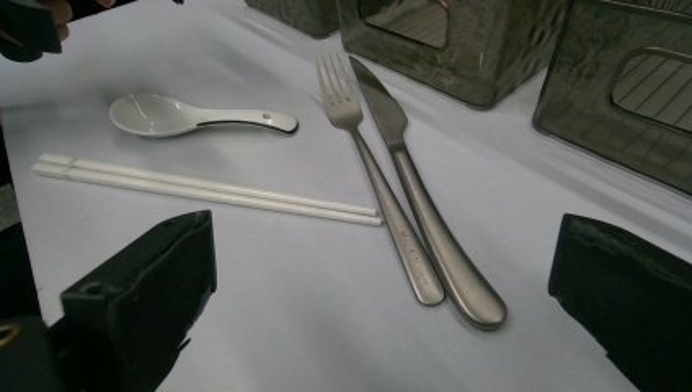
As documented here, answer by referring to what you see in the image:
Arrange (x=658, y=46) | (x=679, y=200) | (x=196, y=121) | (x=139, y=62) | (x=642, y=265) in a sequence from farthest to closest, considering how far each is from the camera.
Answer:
(x=139, y=62) > (x=196, y=121) > (x=679, y=200) > (x=658, y=46) > (x=642, y=265)

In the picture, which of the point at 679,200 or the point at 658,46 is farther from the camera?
the point at 679,200

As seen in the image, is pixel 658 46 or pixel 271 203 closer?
pixel 658 46

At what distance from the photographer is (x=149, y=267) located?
60 millimetres

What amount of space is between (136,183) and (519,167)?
234 mm

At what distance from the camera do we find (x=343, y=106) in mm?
251

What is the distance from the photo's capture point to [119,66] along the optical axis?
1.160 feet

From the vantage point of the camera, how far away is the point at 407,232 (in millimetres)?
175

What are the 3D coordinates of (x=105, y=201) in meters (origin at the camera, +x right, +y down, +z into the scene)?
(-0.152, 0.004, 0.222)

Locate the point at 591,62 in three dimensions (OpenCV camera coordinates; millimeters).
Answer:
(119, -64, 170)

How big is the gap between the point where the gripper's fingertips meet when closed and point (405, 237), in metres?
0.066

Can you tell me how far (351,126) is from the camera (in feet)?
0.775

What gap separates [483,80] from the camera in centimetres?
21.8

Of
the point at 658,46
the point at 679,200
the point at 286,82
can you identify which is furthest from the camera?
the point at 286,82

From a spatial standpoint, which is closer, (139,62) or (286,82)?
(286,82)

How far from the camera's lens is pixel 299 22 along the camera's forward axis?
1.114 ft

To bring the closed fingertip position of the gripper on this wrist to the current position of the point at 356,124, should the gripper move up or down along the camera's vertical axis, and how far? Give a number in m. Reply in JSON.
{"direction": "up", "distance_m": 0.054}

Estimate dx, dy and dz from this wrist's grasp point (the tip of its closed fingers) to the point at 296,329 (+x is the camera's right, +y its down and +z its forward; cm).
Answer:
(-3.0, 5.1, 4.0)

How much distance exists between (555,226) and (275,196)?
14.6 centimetres

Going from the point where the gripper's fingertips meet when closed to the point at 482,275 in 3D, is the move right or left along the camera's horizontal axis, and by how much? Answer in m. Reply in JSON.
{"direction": "right", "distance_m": 0.051}

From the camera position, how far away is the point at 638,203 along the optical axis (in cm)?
17.0

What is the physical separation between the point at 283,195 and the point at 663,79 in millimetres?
255

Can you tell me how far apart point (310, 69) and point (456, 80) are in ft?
0.407

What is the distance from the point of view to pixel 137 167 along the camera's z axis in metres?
0.242

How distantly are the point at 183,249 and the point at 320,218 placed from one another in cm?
12.3

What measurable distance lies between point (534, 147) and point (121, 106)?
0.275m

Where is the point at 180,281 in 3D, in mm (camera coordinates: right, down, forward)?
(-32, 17, 69)
